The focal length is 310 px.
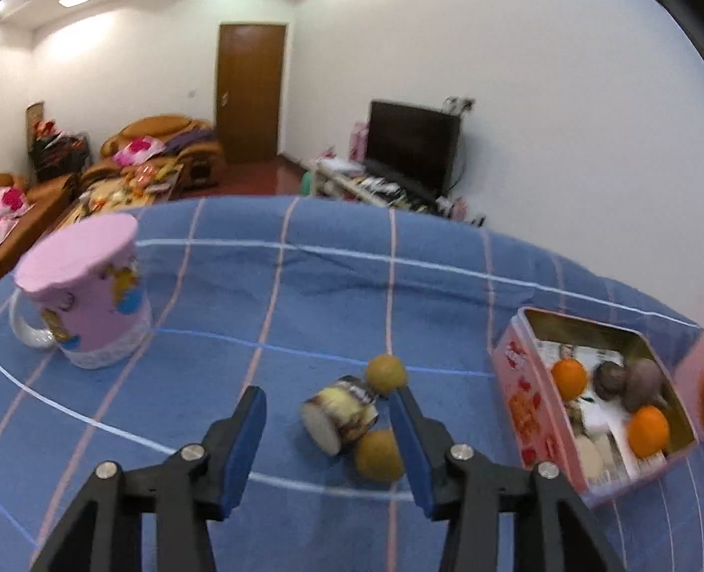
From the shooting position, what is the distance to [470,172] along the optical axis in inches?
55.93

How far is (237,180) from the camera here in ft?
10.132

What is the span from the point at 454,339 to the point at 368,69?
2467 mm

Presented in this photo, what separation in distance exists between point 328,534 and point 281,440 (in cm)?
5.8

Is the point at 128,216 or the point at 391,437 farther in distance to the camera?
the point at 128,216

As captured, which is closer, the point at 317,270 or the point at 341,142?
the point at 317,270

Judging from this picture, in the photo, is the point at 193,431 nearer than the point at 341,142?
Yes

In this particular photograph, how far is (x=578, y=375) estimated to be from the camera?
17.9 centimetres

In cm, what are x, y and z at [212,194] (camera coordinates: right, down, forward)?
(-132.0, -91.3, 264.9)

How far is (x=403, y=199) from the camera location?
4.994ft

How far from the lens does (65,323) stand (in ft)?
0.416

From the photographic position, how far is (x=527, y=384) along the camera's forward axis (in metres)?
0.170

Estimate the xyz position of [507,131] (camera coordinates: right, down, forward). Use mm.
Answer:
(735, -734, 1164)

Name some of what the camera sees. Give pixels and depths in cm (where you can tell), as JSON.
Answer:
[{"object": "white handle", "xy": [38, 337]}, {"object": "blue checked cloth", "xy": [315, 295], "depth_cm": 23.8}]

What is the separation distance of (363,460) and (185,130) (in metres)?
3.703

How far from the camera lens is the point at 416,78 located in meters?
1.567

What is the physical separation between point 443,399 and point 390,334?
6.4cm

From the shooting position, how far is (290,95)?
134.29 inches
